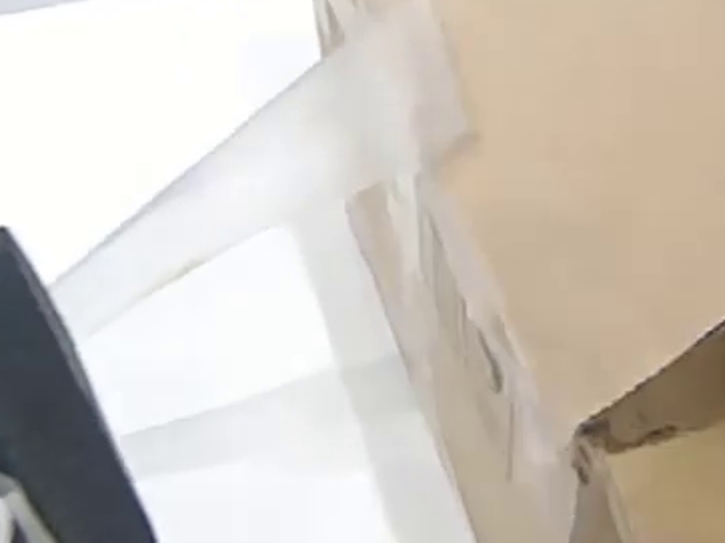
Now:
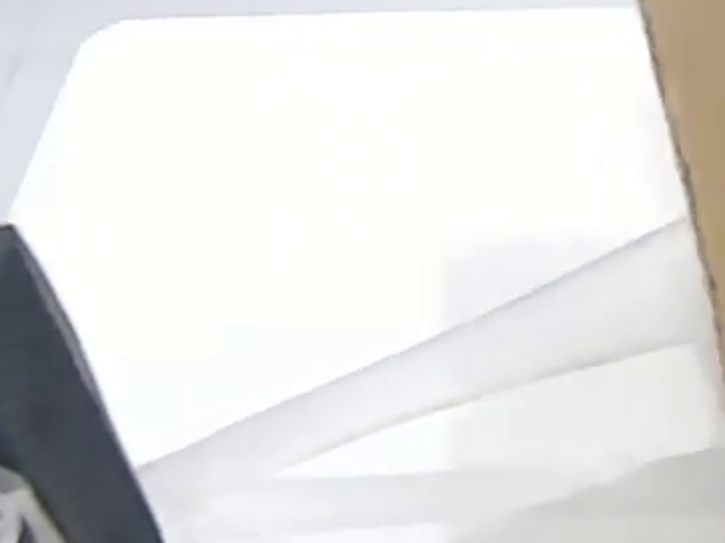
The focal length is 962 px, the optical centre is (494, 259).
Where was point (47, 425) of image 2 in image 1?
on the gripper
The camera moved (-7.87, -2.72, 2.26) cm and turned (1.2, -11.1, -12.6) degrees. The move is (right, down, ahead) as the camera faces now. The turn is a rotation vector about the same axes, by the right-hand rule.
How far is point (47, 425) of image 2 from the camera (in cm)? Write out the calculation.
Same point in image 1: it moves with the camera, so can't triangulate
Depth by eye ≈ 9.4 cm
